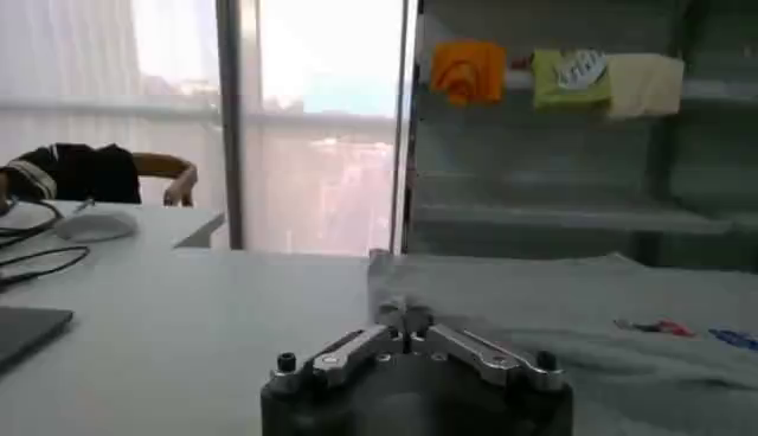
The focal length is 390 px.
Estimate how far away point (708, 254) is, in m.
1.433
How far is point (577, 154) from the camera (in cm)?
139.5
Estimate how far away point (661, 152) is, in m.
1.361
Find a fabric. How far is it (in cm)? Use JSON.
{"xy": [469, 61], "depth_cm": 95.8}
